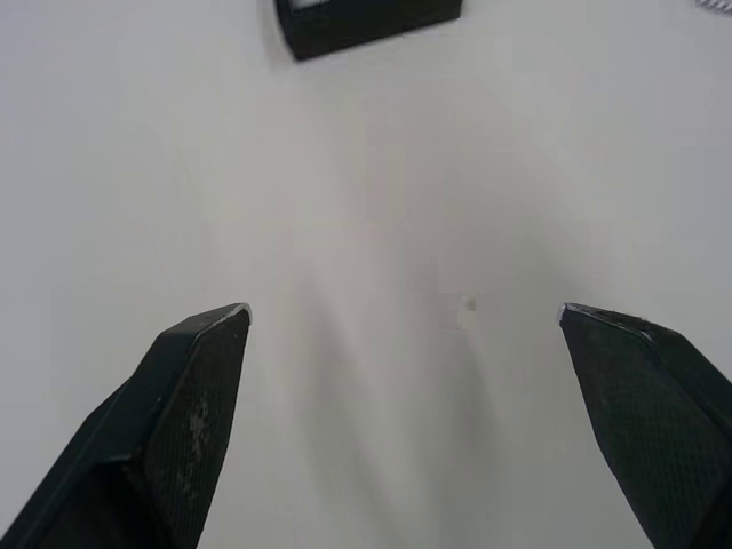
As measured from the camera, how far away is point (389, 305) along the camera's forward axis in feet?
0.48

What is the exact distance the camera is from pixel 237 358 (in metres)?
0.09

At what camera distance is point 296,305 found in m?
0.15

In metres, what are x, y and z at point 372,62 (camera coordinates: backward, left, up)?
(-0.174, -0.002, 0.083)

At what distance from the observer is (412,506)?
0.13 metres

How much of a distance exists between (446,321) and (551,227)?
46 millimetres

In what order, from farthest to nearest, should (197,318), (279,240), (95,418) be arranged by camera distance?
1. (279,240)
2. (197,318)
3. (95,418)

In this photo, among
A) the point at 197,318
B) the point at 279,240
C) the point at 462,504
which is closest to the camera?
the point at 197,318

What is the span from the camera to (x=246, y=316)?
0.10 m

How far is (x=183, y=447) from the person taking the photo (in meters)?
0.06

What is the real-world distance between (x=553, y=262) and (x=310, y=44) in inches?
4.88

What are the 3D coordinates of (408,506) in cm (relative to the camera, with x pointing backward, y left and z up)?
(-12.9, -1.2, -6.7)

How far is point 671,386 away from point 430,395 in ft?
0.26

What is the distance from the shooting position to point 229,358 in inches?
3.37

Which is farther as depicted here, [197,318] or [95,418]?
[197,318]

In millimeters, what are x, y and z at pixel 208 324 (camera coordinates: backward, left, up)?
(-79, 28, -9)

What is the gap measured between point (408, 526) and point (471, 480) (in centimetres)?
2.2

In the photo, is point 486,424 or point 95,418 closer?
point 95,418

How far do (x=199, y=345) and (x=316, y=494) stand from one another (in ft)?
0.27

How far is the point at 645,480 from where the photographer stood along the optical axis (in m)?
0.07

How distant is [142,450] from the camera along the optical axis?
5.5cm

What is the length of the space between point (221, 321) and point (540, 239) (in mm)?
105

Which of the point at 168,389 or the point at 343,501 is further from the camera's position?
the point at 343,501
